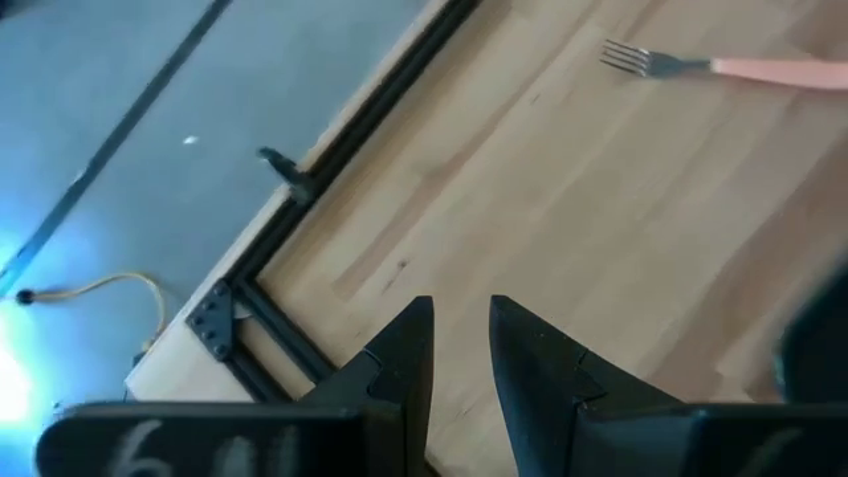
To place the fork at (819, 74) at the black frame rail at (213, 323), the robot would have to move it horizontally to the left in the image.
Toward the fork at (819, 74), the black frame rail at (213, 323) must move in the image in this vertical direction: up.
